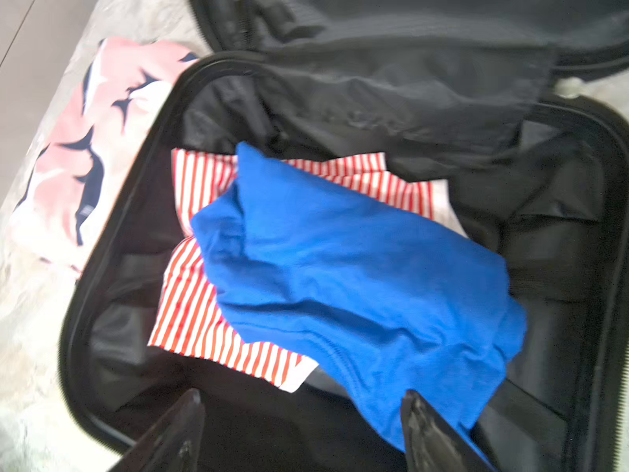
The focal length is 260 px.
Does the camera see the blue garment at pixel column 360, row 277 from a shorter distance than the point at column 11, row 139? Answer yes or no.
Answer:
Yes.
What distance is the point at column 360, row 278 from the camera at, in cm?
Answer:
Approx. 22.3 centimeters.
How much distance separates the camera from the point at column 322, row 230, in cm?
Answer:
Approx. 24.0 centimeters.
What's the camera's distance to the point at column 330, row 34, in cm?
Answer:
Approx. 25.2 centimeters.
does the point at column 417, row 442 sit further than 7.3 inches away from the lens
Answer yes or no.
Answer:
No.
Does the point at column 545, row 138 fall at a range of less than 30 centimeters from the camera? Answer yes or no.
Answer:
Yes.
